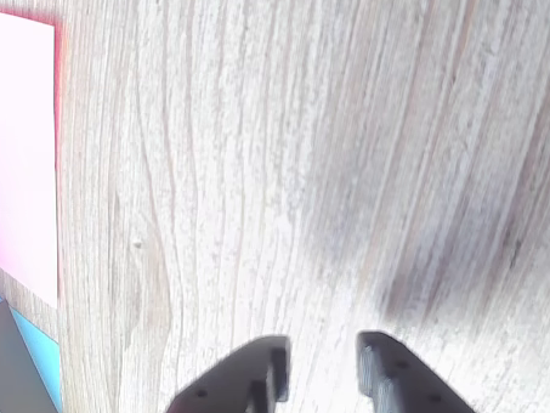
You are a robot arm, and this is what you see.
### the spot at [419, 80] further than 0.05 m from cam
yes

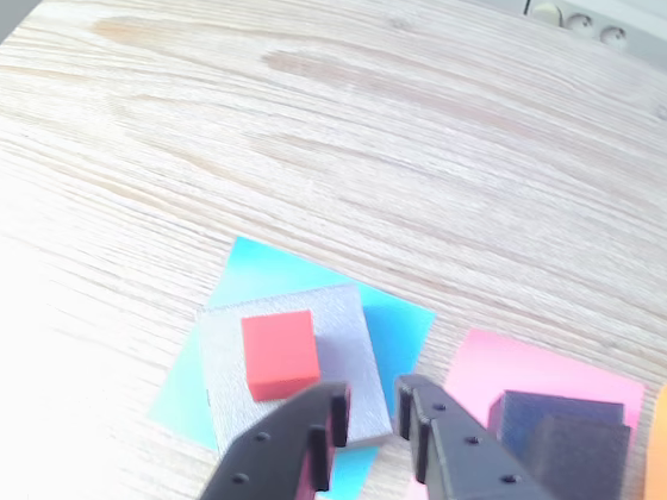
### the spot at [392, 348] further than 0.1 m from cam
yes

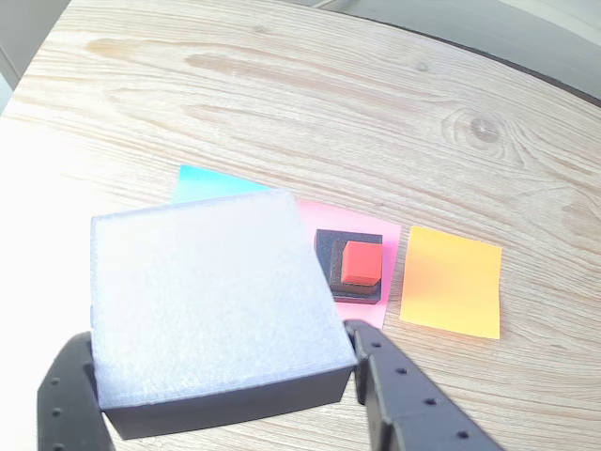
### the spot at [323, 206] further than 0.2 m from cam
yes

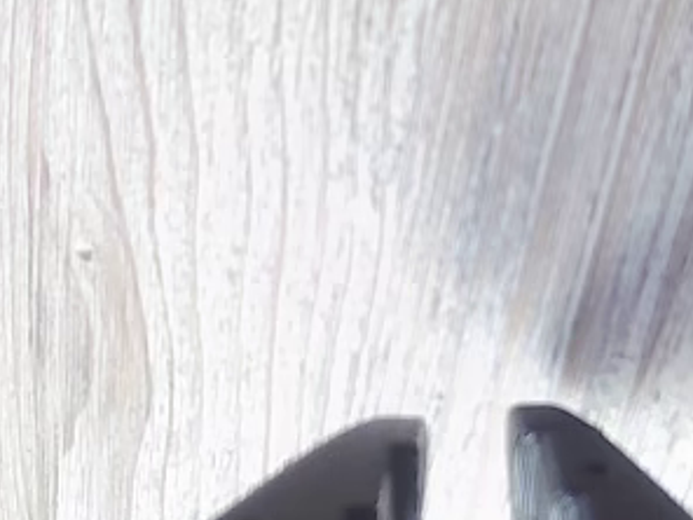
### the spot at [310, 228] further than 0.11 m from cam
yes

